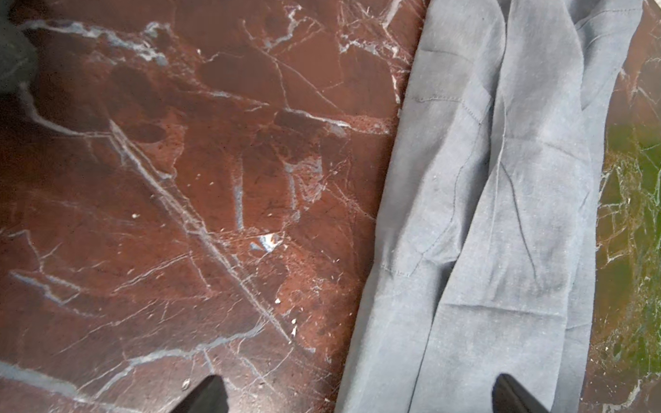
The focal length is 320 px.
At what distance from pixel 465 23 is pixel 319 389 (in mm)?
250

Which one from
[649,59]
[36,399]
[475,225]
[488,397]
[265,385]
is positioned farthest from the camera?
[649,59]

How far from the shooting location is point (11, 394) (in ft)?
0.490

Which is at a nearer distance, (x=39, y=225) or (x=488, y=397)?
(x=39, y=225)

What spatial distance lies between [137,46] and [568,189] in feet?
0.915

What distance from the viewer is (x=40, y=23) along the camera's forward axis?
15.4 cm

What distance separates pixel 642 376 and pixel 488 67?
40.7 centimetres

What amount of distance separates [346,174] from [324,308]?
81mm

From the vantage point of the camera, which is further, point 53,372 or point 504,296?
point 504,296

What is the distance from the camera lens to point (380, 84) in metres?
0.218

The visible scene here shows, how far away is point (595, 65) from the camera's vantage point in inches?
9.89

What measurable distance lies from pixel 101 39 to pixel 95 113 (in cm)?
3.3

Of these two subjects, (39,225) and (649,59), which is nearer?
(39,225)

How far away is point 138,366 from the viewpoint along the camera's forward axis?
16.6cm

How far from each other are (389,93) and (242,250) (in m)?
0.137

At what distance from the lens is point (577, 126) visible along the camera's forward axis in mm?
222

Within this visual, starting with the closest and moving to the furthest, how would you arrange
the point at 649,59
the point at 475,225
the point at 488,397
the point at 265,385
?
the point at 265,385, the point at 475,225, the point at 488,397, the point at 649,59

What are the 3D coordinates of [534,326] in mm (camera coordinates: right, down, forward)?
(156, 85, 231)

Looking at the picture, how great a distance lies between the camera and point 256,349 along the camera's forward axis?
18.6 cm

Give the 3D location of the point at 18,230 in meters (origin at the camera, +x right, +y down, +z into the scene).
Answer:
(-0.132, 0.010, 0.151)

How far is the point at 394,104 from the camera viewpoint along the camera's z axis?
0.732 ft

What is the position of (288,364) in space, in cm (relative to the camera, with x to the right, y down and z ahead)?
(-2.4, 8.7, 19.3)

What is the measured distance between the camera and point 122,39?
16.5 centimetres
